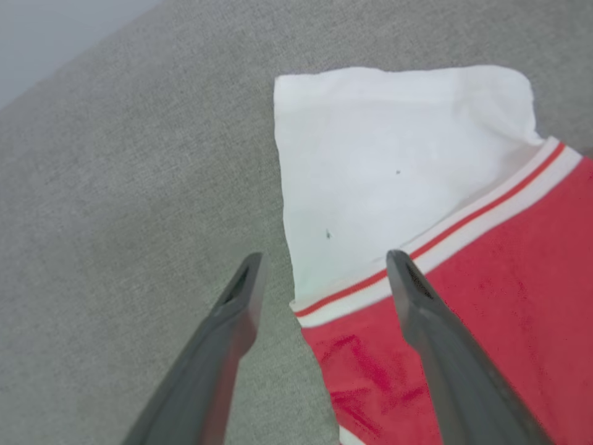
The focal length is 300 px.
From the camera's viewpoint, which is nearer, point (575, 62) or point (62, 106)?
point (575, 62)

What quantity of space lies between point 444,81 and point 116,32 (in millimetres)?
226

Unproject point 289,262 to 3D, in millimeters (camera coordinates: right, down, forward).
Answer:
(-4, 23, 176)

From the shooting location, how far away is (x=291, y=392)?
17.3 cm

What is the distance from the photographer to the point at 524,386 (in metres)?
0.14

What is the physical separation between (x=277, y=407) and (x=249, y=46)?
21.9 centimetres

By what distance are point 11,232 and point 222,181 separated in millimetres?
152

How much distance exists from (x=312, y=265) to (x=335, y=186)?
0.05 metres

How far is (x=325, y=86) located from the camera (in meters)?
0.18

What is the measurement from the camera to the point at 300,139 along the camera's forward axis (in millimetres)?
177

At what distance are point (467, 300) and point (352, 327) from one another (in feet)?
0.21

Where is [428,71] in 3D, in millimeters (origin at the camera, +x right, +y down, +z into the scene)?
(78, -90, 169)

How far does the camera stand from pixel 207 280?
0.18 meters

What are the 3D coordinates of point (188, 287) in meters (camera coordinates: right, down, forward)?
(-0.064, 0.038, 0.186)

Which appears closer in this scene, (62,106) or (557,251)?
(557,251)

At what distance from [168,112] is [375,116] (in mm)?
131

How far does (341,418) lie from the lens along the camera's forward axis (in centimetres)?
16.1

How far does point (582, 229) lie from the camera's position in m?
0.14

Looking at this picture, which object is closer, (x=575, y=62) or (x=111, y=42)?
(x=575, y=62)

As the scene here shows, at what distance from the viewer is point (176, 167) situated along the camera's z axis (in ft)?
0.64

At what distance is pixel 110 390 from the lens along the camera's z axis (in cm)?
19.2
